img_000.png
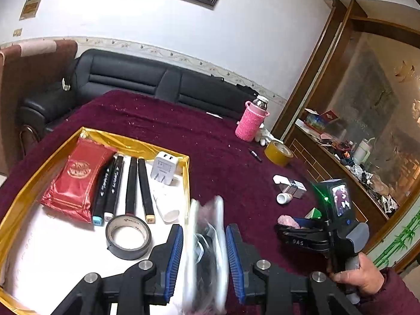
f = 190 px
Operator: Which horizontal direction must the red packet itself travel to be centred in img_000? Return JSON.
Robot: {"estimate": "right"}
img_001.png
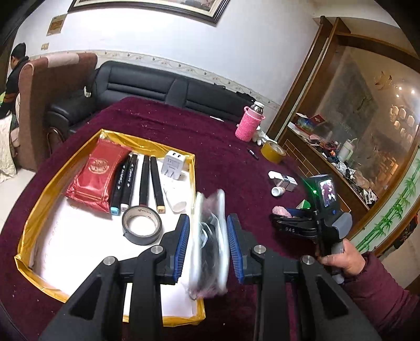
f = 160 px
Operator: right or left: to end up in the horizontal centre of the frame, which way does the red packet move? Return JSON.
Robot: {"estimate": "right"}
